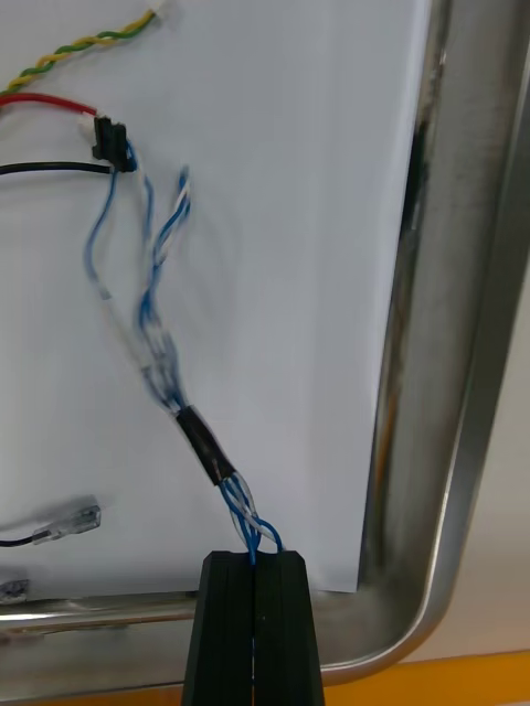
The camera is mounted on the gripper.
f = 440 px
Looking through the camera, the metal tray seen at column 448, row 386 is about 12.7 centimetres away.
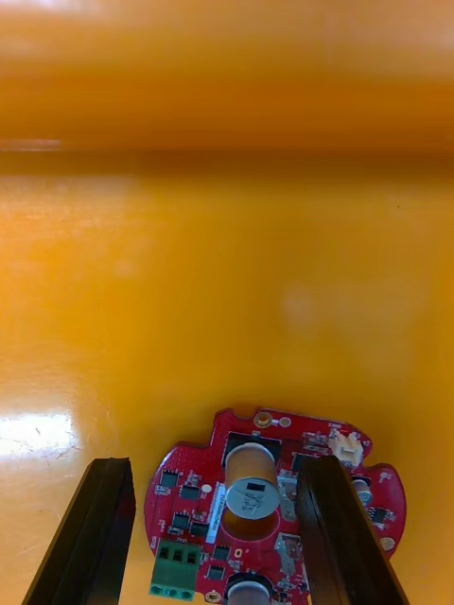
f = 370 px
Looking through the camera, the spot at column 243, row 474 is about 10.7 centimetres away.
